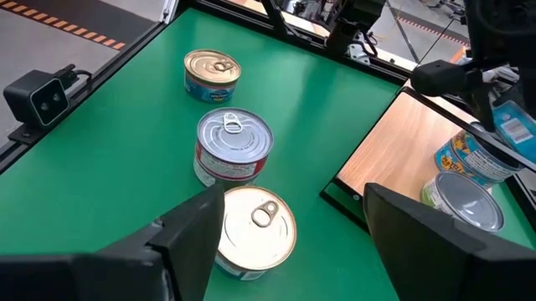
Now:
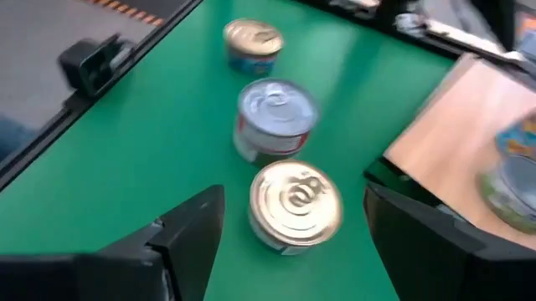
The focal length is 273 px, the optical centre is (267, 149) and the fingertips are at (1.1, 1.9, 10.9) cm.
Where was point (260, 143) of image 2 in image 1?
[218, 171]
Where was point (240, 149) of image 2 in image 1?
[200, 177]
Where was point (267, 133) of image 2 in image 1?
[225, 161]
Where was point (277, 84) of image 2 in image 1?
[234, 113]
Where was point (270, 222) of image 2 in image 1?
[230, 248]
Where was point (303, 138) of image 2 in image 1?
[260, 164]
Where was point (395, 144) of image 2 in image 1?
[347, 165]
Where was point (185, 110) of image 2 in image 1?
[144, 139]
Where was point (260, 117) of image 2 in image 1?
[218, 145]
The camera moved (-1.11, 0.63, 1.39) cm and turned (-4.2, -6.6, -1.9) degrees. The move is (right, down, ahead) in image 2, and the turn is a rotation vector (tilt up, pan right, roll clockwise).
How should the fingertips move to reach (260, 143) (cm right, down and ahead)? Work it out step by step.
In image 1: (218, 171)
Lens distortion: small
Without the rotation = (218, 171) rotated by (4.2, 6.6, 1.9) degrees = (250, 150)
Disparity in x = 250 - 260 = -10 px
Pixels from centre = 250 - 267 = -17 px
Depth = (focal length * move right - pixels from centre * move ahead) / disparity = (273 * (-1.11) - (-17) * 1.39) / (-10) = (-303.03 - (-23.63)) / (-10) = -279.4 / (-10) = 27.9 cm
Right of the camera = (x - centre x) * depth / focal length = (260 - 267) * 27.9 / 273 = -0.7 cm
Down from the camera = (y - centre y) * depth / focal length = (143 - 149) * 27.9 / 273 = -0.6 cm
From the fingertips = (right, down, depth) - fingertips = (-0.7, -0.6, 27.9) - (1.1, 1.9, 10.9) = (-1.8, -2.5, 17.0) cm
Would the fingertips close on that exact spot? no
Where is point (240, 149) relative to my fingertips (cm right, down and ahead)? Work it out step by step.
In image 1: (200, 177)
Lens distortion: small
Without the rotation = (200, 177) rotated by (4.2, 6.6, 1.9) degrees = (232, 155)
Disparity in x = 232 - 240 = -8 px, too small to triangulate
Estimated depth ≈ 31.0 cm
Right of the camera = (x - centre x) * depth / focal length = (240 - 267) * 31.0 / 273 = -3.1 cm
Down from the camera = (y - centre y) * depth / focal length = (149 - 149) * 31.0 / 273 = 0.0 cm
From the fingertips = (right, down, depth) - fingertips = (-3.1, 0.0, 31.0) - (1.1, 1.9, 10.9) = (-4.2, -1.9, 20.1) cm
Would the fingertips close on that exact spot? no
